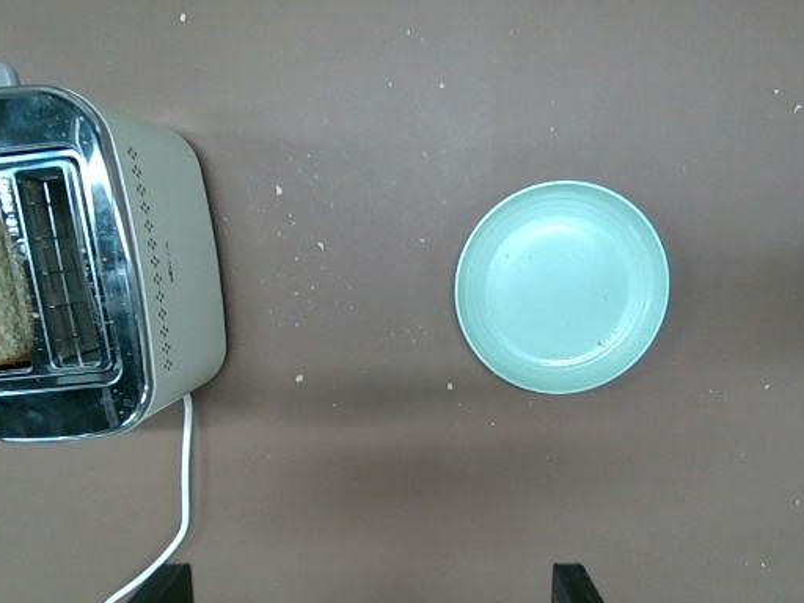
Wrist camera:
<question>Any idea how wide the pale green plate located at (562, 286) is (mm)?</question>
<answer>198</answer>
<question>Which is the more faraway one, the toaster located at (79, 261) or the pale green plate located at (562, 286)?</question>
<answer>pale green plate</answer>
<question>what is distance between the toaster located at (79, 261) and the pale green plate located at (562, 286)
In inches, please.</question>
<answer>16.1</answer>
